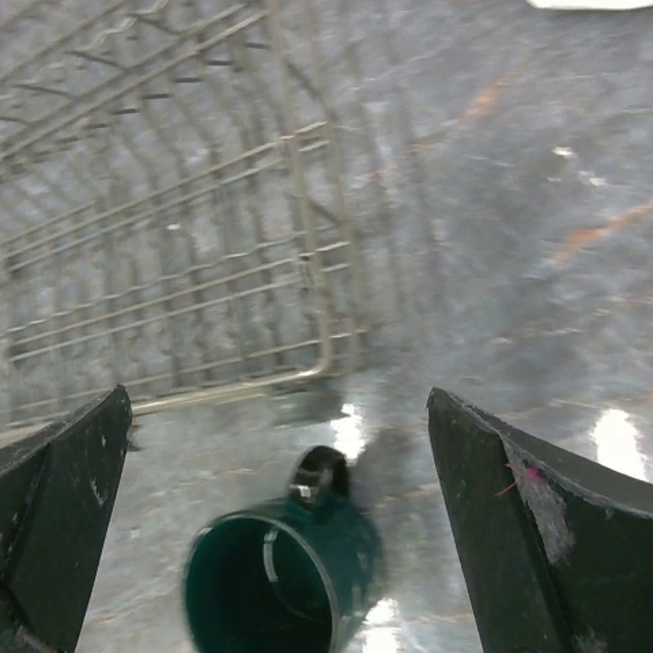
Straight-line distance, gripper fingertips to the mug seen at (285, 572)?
210 millimeters.
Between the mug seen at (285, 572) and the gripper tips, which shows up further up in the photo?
The gripper tips.
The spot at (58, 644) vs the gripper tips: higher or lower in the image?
Lower.
